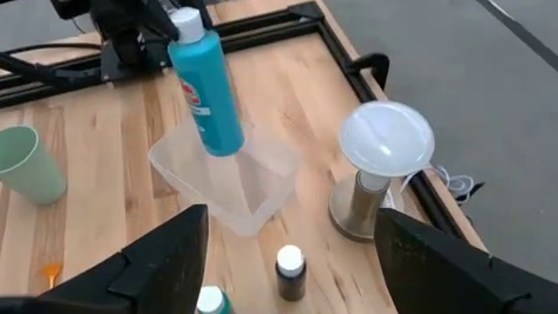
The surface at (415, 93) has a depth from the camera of 187.3 cm.
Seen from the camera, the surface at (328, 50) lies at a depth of 74.4 cm.
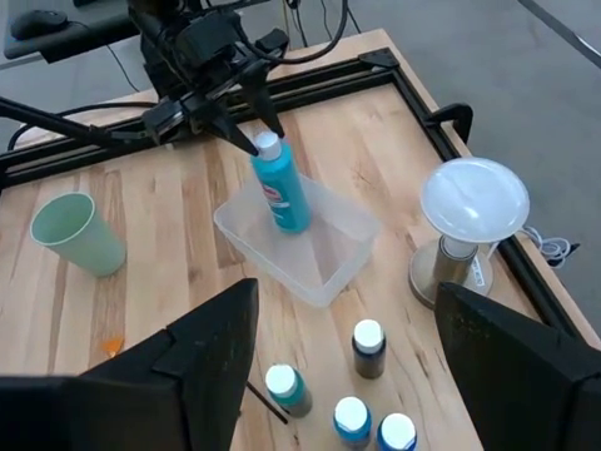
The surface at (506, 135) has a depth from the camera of 178.5 cm.
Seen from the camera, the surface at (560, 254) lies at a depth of 52.9 cm.
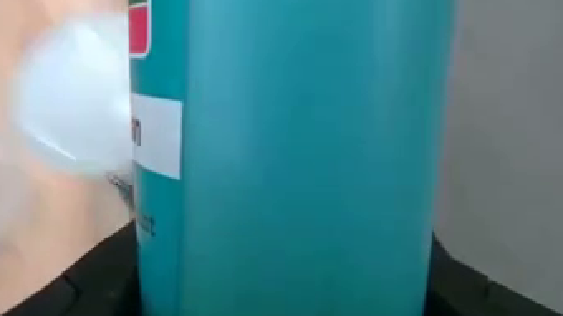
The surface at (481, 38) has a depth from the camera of 161.2 cm.
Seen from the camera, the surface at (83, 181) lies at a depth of 41.9 cm.
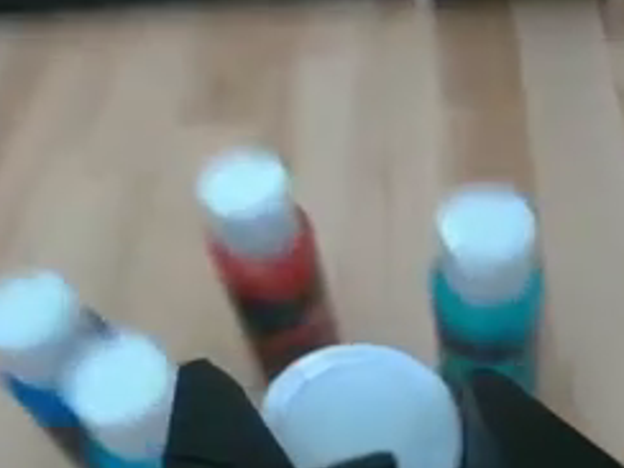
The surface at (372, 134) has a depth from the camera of 40.4 cm.
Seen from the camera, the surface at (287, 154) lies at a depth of 40.4 cm.
